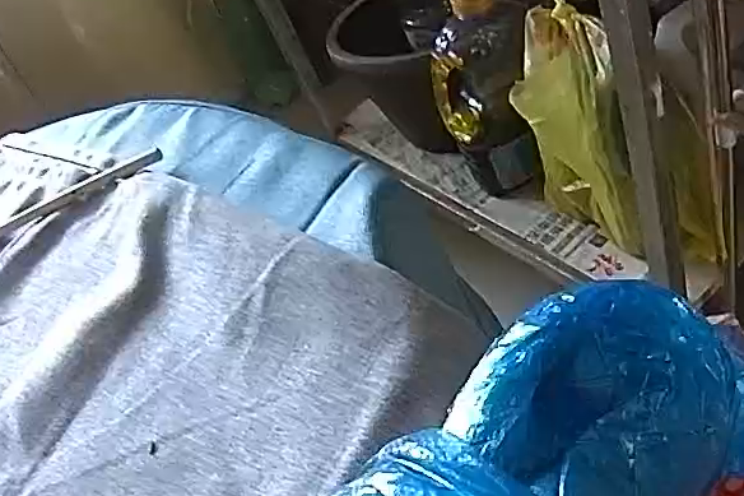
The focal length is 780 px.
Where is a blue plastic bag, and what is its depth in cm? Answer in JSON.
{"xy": [618, 404], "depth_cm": 13.1}
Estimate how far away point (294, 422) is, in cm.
29.3
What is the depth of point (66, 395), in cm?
34.8
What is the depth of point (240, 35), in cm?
151.5
